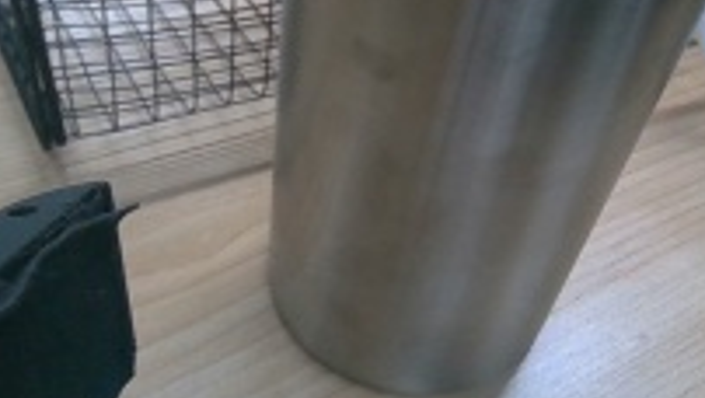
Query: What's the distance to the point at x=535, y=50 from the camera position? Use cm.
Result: Close to 13.0 centimetres.
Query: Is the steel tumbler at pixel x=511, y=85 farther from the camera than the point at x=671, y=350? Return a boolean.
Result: false
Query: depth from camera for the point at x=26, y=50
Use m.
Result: Estimated at 0.225 metres.
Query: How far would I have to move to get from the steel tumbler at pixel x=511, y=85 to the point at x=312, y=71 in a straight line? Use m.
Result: About 0.042 metres, straight-line.
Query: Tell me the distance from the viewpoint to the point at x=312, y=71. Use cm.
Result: Estimated at 15.6 centimetres.
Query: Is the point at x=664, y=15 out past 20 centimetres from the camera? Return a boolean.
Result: false
